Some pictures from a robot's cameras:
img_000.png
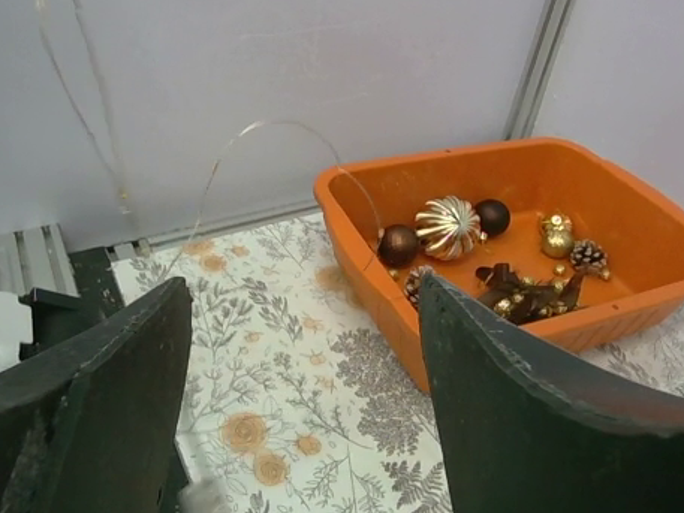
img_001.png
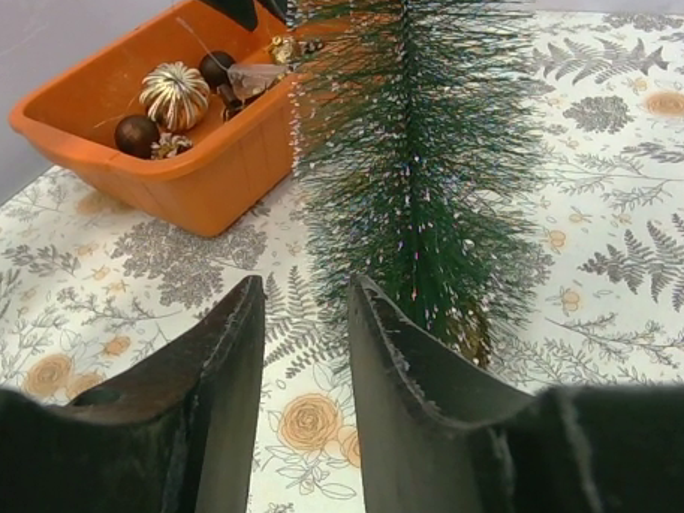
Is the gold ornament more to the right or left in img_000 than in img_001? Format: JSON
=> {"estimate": "right"}
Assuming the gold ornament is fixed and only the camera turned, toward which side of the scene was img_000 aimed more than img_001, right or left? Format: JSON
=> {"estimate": "left"}
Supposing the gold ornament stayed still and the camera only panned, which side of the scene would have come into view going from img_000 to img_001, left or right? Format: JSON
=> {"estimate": "right"}
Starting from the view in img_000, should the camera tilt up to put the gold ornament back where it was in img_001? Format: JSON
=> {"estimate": "no"}
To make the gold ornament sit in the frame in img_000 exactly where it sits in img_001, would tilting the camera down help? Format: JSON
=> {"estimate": "yes"}
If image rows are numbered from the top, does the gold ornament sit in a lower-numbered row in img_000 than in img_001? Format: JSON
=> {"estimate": "no"}
